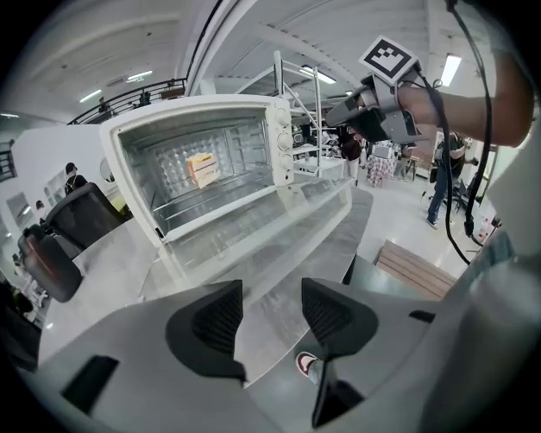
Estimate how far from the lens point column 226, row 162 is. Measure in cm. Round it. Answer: 49 cm.
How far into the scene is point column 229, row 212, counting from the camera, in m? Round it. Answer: 0.32 m.
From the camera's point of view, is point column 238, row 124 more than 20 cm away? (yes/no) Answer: Yes.
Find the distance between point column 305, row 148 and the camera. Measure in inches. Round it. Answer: 54 in.
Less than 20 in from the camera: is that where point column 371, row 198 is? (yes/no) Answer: Yes.
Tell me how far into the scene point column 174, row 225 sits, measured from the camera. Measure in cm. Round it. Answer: 28 cm.
